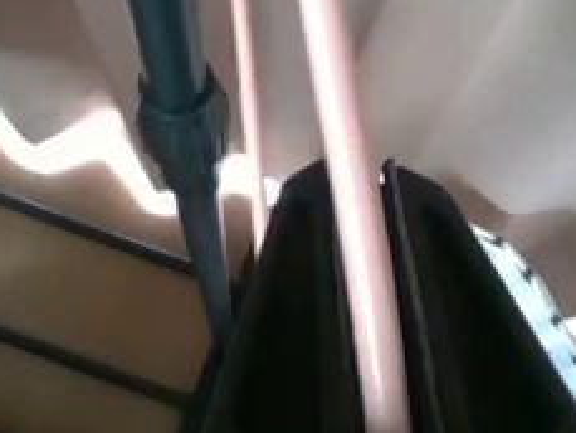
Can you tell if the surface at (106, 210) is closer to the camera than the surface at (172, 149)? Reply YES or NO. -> NO
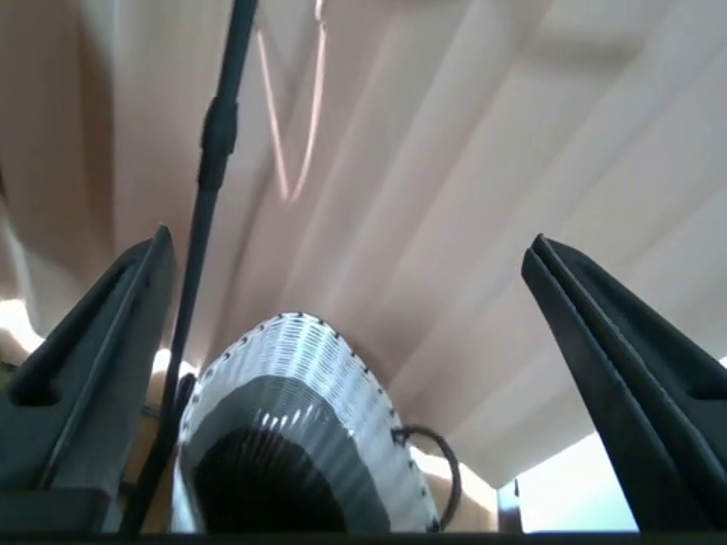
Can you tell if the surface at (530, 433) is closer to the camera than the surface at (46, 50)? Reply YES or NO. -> NO
